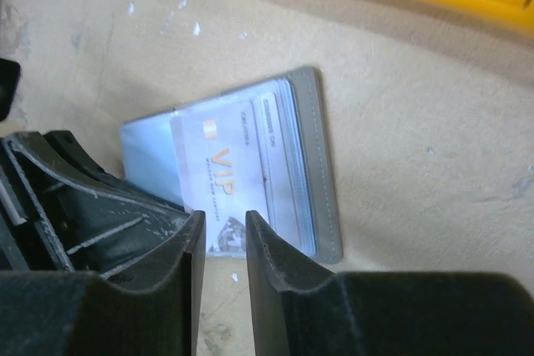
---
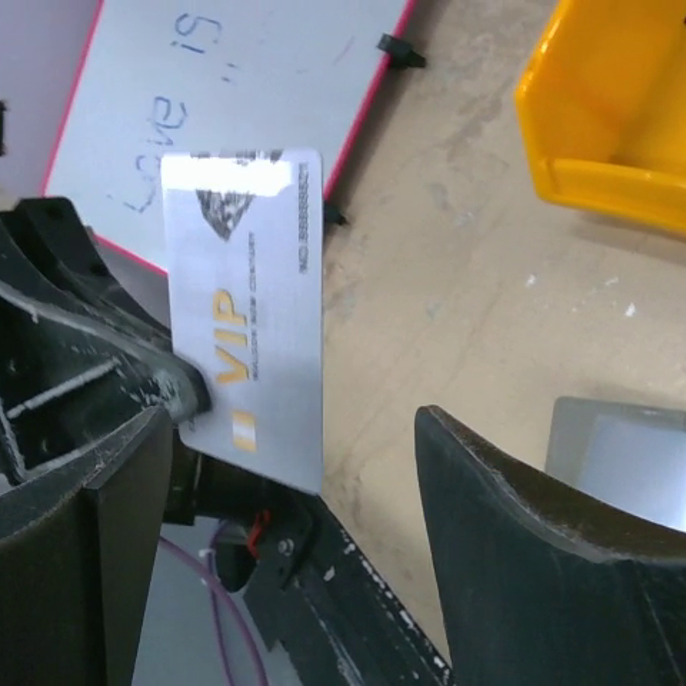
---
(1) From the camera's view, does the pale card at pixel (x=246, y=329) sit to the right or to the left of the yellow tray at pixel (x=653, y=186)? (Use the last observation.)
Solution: left
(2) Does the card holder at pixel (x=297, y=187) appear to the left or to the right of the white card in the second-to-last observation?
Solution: right
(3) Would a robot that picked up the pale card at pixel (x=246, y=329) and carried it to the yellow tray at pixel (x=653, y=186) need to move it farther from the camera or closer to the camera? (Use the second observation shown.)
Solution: farther
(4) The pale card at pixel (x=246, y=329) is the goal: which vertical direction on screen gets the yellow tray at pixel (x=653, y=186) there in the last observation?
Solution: down
